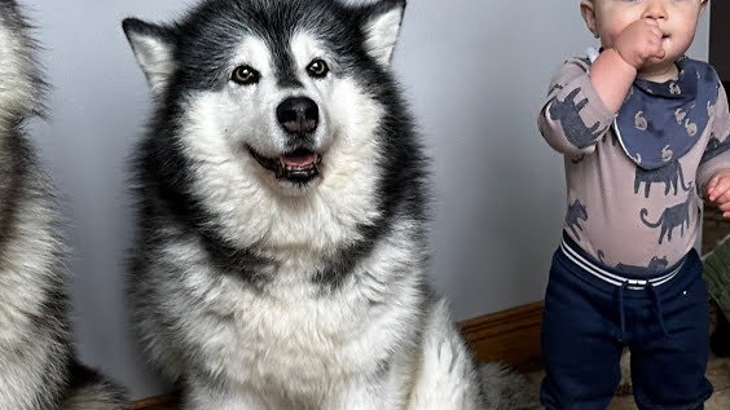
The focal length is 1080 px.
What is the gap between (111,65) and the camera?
2.69m

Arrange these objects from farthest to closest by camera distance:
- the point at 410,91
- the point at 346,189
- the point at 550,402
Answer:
the point at 410,91 > the point at 550,402 > the point at 346,189

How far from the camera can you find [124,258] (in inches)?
109

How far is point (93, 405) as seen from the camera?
7.37ft

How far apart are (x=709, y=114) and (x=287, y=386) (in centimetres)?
112

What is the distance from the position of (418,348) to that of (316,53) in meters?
0.73

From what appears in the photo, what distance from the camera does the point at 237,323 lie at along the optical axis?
218 centimetres

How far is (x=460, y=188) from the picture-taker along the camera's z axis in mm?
3220

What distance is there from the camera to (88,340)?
276cm

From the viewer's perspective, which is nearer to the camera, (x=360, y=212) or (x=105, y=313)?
(x=360, y=212)

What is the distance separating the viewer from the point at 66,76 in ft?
8.65

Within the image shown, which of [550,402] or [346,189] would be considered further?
[550,402]

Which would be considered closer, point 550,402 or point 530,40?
point 550,402

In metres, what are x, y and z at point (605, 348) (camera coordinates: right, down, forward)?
(0.57, 0.34, 2.51)

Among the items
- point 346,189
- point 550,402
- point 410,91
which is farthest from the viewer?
point 410,91

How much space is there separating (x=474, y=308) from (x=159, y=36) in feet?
5.05

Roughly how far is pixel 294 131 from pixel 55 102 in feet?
2.94

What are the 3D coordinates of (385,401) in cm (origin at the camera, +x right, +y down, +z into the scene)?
(4, 42, 229)

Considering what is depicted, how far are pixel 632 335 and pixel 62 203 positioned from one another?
1387 mm

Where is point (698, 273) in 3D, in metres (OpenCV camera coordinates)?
(0.79, 0.16, 2.54)

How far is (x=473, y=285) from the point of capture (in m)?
3.32

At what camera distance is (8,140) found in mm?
1876

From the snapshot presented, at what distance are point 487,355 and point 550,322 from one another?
0.84 metres
